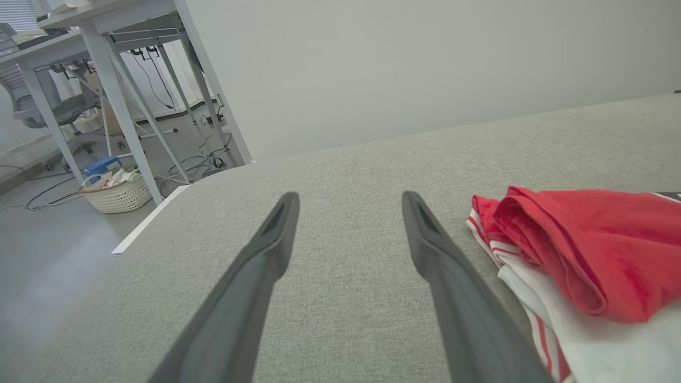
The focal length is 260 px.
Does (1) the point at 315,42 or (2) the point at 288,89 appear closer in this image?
(1) the point at 315,42

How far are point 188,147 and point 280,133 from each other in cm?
153.0

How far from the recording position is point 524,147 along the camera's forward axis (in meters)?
0.354

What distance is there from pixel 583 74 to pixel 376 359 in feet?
2.597

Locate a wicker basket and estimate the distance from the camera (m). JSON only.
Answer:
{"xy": [117, 194], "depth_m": 1.195}

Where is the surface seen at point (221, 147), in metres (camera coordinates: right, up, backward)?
(-0.826, 0.242, -1.788)

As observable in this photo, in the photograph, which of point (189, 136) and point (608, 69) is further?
point (189, 136)

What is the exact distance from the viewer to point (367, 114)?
707 mm

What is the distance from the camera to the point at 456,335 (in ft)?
0.211

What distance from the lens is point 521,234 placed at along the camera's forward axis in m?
0.195

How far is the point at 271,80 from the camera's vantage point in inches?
26.75

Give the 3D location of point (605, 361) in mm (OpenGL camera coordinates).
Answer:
(154, -105, -139)

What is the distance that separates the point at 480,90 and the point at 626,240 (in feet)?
1.856

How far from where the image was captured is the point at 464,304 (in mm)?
66

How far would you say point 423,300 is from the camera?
8.25 inches

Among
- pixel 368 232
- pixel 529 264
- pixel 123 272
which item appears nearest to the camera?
pixel 529 264

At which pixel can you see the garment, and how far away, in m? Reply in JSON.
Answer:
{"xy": [586, 256], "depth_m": 0.149}

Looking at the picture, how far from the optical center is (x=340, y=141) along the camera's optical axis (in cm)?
76.1

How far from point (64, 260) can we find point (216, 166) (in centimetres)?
79.4
